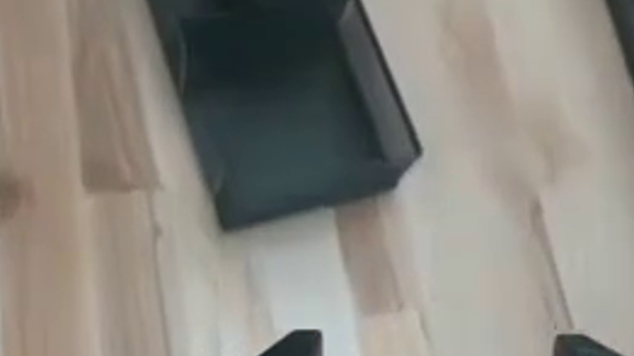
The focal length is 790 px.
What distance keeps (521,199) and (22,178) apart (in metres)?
0.28

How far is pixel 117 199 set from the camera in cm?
41.9

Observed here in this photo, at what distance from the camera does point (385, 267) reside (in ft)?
1.43

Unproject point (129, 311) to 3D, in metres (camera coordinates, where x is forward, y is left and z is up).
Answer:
(0.398, 0.094, -0.067)

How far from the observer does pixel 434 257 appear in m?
0.45

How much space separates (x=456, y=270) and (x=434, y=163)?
0.218ft

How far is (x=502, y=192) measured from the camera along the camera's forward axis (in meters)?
0.47

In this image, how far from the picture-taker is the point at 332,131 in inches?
18.08

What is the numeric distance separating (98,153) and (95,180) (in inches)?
0.60

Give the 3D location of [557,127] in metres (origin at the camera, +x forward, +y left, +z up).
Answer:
(0.498, -0.155, 0.032)

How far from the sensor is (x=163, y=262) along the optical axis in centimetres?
41.1

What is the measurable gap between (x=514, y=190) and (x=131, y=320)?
0.23m

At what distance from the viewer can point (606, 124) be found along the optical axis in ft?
1.67

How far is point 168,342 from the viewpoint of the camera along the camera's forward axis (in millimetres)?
397

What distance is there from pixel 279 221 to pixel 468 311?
0.12m

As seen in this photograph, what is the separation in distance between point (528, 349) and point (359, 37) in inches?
7.95

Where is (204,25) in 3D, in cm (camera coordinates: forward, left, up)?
(41.9, 5.8, 7.9)

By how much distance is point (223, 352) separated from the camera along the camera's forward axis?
40.0cm
